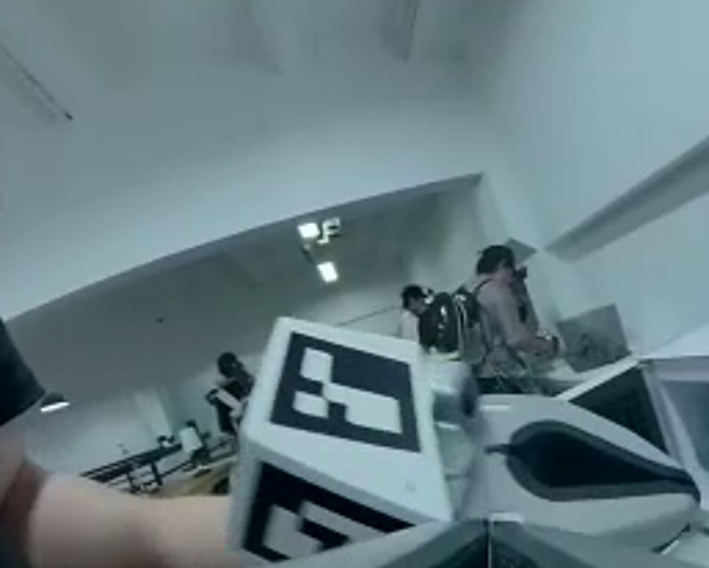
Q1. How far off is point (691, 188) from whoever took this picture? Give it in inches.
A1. approximately 51.0 in

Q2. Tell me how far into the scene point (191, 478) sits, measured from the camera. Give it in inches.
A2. approximately 143.4 in

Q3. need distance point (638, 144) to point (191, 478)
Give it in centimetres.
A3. approximately 415.6 cm

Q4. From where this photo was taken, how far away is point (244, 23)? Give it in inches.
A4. approximately 104.9 in

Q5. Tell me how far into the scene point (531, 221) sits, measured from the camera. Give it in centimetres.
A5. approximately 259.7 cm

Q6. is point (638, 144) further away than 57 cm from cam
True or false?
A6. true

